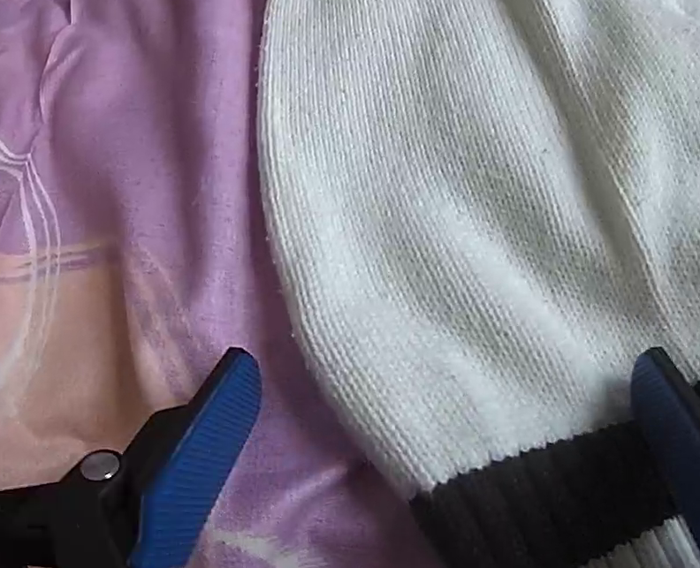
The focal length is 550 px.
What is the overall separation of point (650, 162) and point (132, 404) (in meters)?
0.15

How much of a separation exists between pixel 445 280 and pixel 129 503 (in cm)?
8.3

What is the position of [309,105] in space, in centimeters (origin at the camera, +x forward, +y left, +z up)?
(15.4, 1.3, 5.2)

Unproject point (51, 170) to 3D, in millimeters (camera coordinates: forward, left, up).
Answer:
(190, 121, 40)

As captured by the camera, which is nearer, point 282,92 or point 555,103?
point 555,103

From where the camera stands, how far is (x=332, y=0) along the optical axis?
0.17m

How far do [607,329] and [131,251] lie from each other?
0.446 feet

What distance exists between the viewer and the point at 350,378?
11.2 cm

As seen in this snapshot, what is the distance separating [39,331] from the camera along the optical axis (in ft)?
0.53

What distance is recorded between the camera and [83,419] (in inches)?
5.81

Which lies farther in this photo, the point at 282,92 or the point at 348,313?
the point at 282,92

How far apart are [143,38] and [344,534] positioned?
199 millimetres

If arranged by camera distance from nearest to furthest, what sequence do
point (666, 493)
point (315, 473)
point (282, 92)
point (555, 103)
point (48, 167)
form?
point (666, 493)
point (315, 473)
point (555, 103)
point (282, 92)
point (48, 167)

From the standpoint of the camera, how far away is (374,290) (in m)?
0.13

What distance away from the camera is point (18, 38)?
234mm

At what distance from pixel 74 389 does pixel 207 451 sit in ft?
0.27

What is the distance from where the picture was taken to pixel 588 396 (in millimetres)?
104

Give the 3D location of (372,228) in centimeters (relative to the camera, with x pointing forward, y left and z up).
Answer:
(13.5, -0.6, 1.4)

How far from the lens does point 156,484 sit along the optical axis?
0.08 m

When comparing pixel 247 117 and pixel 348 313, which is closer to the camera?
pixel 348 313

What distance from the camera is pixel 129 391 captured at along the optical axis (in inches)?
5.83

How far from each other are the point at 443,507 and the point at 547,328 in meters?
0.04

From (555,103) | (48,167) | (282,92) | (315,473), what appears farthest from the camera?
(48,167)
